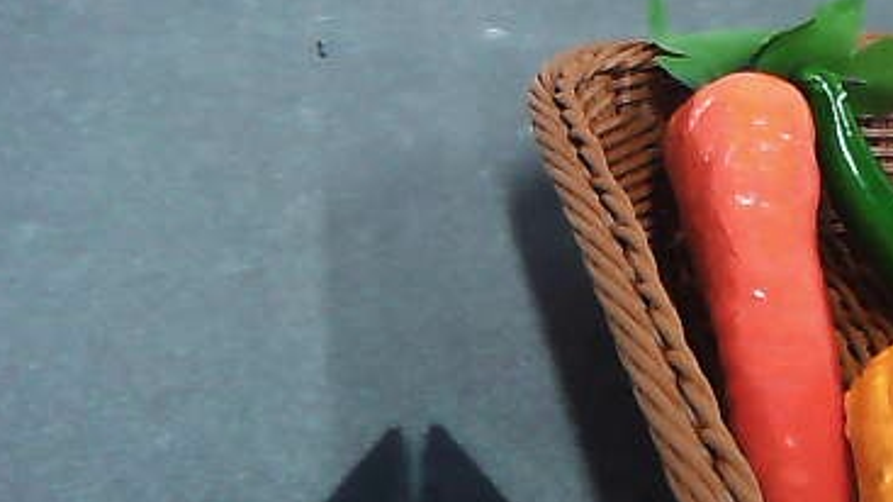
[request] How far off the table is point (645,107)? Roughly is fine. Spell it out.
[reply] Two inches.
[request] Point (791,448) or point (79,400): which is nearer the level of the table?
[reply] Point (79,400).
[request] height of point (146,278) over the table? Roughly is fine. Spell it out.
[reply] Zero inches.
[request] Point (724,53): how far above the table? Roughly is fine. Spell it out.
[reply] Three inches.
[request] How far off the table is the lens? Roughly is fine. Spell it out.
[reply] Eight inches.
